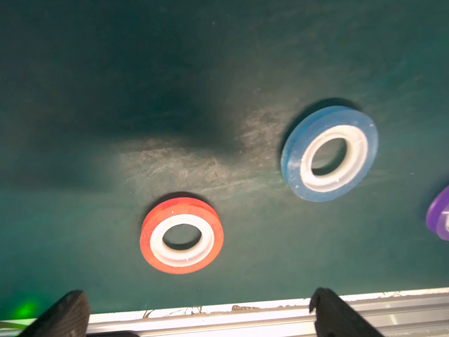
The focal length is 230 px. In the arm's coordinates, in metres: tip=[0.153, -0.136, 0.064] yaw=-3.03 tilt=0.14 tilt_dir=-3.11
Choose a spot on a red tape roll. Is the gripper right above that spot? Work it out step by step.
Red tape roll: at (177, 211)
Spot straight below the gripper: (191, 206)
Offset right in the image ≈ -0.008 m
Offset up in the image ≈ -0.002 m
Image right, in the arm's axes = (cos(yaw), sin(yaw)) = (cos(-3.03), sin(-3.03)) = (-0.994, -0.111)
Image up, in the arm's axes = (-sin(yaw), cos(yaw)) = (0.111, -0.994)
Move = offset right · image right + offset up · image up = -0.008 · (-0.994, -0.111) + (-0.002) · (0.111, -0.994) = (0.008, 0.003) m
New position = tip + move = (0.153, -0.136) + (0.008, 0.003) = (0.161, -0.133) m
Distance to move = √(0.008² + 0.003²) = 0.009 m
Lined up (within 0.02 m)? 0.009 < 0.02, so yes
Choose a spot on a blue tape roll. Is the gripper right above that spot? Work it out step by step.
Blue tape roll: at (336, 122)
Spot straight below the gripper: (191, 206)
Offset right in the image ≈ 0.079 m
Offset up in the image ≈ 0.047 m
Image right, in the arm's axes = (cos(yaw), sin(yaw)) = (cos(-3.03), sin(-3.03)) = (-0.994, -0.111)
Image up, in the arm's axes = (-sin(yaw), cos(yaw)) = (0.111, -0.994)
Move = offset right · image right + offset up · image up = 0.079 · (-0.994, -0.111) + 0.047 · (0.111, -0.994) = (-0.073, -0.055) m
New position = tip + move = (0.153, -0.136) + (-0.073, -0.055) = (0.080, -0.191) m
Distance to move = √((-0.073)² + (-0.055)²) = 0.091 m
Lined up (within 0.02 m)? 0.091 ≥ 0.02, so no
